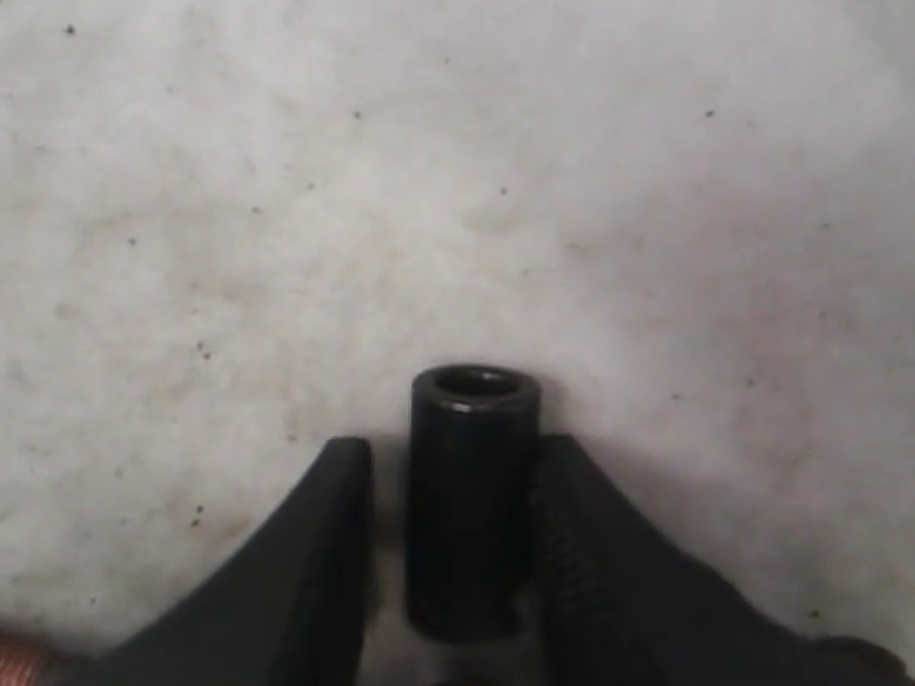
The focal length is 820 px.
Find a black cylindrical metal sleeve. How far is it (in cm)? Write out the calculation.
Pixel: (470, 524)
Endpoints: (462, 642), (479, 364)
Apparent size = sqrt((479 - 462)^2 + (642 - 364)^2) = 279 px
Physical size ≈ 3.6 cm
Distance from the camera = focal length * physical size / apparent size = 820 * 3.6 / 279 = 10.6 cm
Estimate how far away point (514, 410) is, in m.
0.105
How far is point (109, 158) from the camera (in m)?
0.118
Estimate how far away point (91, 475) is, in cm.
12.7
